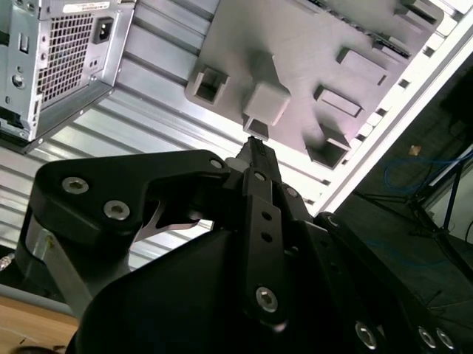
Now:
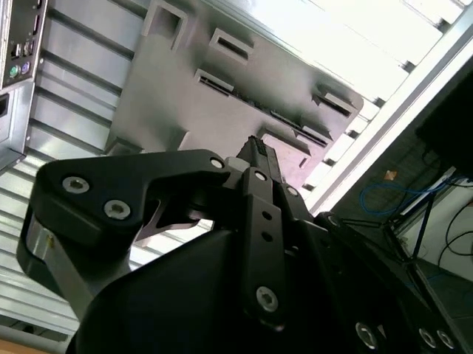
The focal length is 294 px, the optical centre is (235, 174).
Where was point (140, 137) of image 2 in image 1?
[227, 64]
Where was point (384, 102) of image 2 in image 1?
[462, 15]
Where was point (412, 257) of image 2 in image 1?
[443, 227]
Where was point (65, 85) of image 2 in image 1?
[160, 13]
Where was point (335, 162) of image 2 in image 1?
[408, 83]
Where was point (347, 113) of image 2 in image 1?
[433, 21]
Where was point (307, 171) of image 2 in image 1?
[382, 92]
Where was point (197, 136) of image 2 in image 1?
[281, 63]
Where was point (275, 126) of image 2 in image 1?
[356, 45]
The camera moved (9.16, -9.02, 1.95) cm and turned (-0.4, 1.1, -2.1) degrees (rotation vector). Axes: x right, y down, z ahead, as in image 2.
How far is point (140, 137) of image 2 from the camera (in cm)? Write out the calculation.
Same point in image 1: (227, 64)
Lens distortion: small
Without the rotation = (227, 64) rotated by (0.4, -1.1, 2.1) degrees = (225, 61)
Shift in x = 225 − 140 = 85 px
Pixels from centre = 225 − 235 = -10 px
Depth = (focal length × move right − pixels from centre × move ahead) ÷ shift = (294 × 9.16 − (-10) × 1.95) ÷ 85 = (2693.04 − (-19.5)) ÷ 85 = 2712.54 ÷ 85 = 31.9 cm
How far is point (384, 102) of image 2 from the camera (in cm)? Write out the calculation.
Same point in image 1: (462, 15)
Lens distortion: small
Without the rotation = (462, 15) rotated by (0.4, -1.1, 2.1) degrees = (460, 23)
Shift in y = 23 − 102 = -79 px
Pixels from centre = 23 − 174 = -151 px
Depth = (focal length × move down − pixels from centre × move ahead) ÷ shift = (294 × (-9.02) − (-151) × 1.95) ÷ (-79) = (-2651.88 − (-294.45)) ÷ (-79) = -2357.43 ÷ (-79) = 29.8 cm
